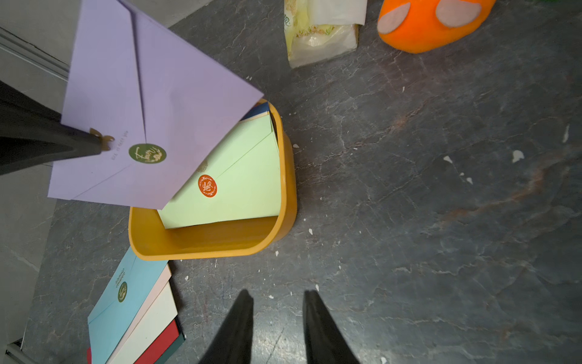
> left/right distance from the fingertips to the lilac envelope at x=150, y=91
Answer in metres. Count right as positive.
-0.091
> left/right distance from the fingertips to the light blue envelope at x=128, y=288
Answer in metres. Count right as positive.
-0.268
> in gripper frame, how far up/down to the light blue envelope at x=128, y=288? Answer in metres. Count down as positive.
0.227
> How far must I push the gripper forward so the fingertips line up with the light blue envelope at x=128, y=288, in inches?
7.0
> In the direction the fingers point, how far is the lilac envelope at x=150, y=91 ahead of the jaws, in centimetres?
8.9
